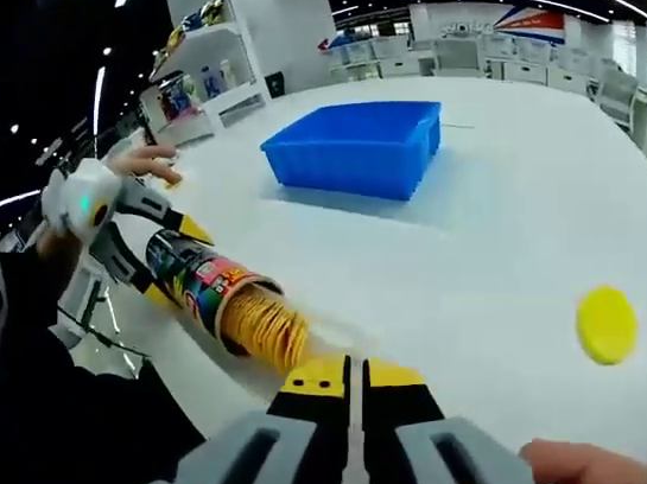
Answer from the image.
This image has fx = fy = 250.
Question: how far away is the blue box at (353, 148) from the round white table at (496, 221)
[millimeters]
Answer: About 174 millimeters.

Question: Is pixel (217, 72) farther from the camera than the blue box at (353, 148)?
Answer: Yes.

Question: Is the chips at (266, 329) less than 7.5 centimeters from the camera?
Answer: No.

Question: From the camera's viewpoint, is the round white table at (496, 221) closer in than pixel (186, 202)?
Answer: Yes.

